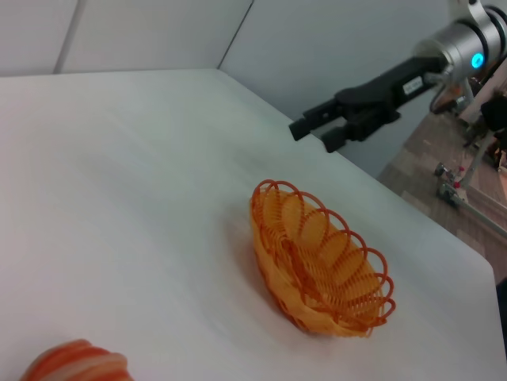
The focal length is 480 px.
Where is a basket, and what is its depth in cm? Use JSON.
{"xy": [321, 271], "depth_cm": 46.3}
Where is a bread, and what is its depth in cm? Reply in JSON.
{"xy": [75, 361], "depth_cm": 22.2}
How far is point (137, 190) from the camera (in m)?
0.452
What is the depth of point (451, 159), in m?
4.587
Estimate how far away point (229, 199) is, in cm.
52.9
